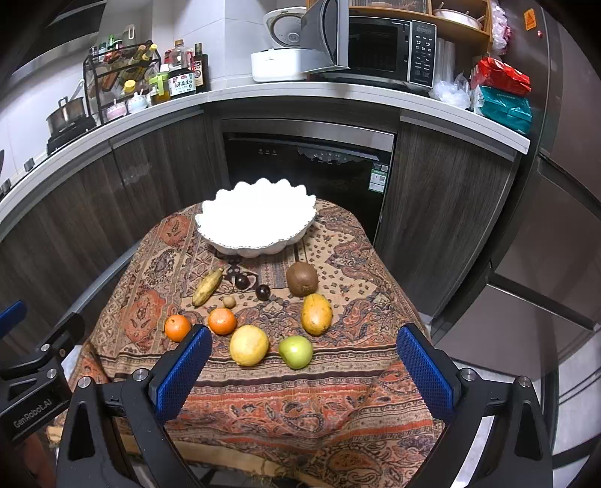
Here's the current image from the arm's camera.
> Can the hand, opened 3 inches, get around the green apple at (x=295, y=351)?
Yes.
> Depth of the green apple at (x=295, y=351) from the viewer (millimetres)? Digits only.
299
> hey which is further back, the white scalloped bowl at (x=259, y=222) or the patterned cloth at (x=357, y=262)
white scalloped bowl
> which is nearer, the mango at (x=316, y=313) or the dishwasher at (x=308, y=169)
mango
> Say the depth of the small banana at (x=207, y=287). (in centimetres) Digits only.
40.8
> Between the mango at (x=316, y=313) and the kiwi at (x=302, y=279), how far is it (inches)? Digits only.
2.7
